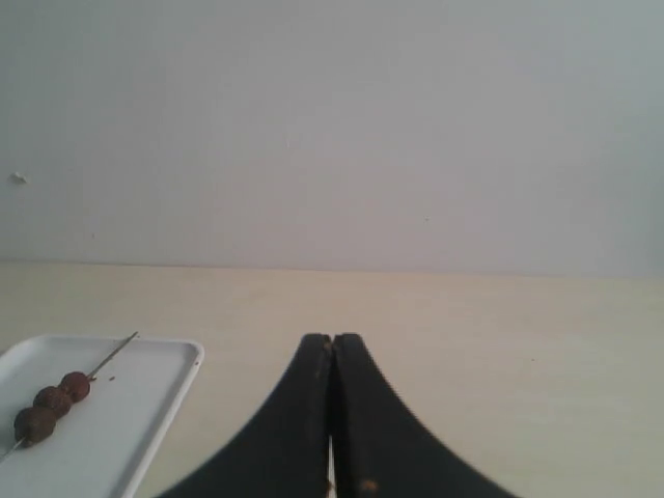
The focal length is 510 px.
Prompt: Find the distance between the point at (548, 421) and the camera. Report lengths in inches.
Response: About 16.5 in

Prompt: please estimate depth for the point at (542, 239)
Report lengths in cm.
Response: About 65.7 cm

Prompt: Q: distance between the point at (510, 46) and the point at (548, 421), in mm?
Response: About 387 mm

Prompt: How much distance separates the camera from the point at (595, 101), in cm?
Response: About 58.3 cm

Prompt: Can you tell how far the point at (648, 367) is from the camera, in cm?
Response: About 49.5 cm

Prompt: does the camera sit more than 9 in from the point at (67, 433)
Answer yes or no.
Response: Yes

